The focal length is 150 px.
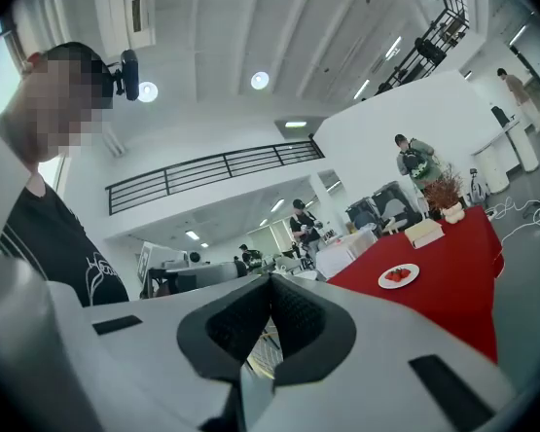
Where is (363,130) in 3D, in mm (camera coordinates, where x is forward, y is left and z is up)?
(2937, -2335, 2088)

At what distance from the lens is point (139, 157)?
9.693 ft

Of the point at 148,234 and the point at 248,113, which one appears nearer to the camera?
the point at 148,234

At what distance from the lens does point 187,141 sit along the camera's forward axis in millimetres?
3477

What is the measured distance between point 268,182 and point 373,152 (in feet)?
8.896

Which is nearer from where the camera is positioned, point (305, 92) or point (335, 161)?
point (335, 161)

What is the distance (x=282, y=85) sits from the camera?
14.823 feet

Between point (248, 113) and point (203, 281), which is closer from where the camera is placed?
point (203, 281)

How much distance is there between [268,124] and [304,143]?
140.5 centimetres

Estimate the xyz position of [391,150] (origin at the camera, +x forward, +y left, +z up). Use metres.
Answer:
(2.488, -2.687, 1.402)

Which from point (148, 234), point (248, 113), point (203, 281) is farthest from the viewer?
point (248, 113)

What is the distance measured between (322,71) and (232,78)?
360.3 cm

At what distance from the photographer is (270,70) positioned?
3.785 meters

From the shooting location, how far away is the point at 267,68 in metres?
3.681

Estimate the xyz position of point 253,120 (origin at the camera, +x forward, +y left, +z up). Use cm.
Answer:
(431.8, 56.6, 319.3)

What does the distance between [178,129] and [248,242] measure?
5.533 meters

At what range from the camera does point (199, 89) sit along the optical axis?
351.6 cm

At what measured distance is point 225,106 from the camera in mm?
4118

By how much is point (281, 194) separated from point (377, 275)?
177.63 inches

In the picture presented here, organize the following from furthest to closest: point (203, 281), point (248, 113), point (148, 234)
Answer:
point (248, 113) → point (148, 234) → point (203, 281)

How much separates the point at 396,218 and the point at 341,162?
2550 millimetres

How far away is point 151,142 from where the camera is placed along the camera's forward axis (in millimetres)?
3149

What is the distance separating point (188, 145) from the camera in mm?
3456
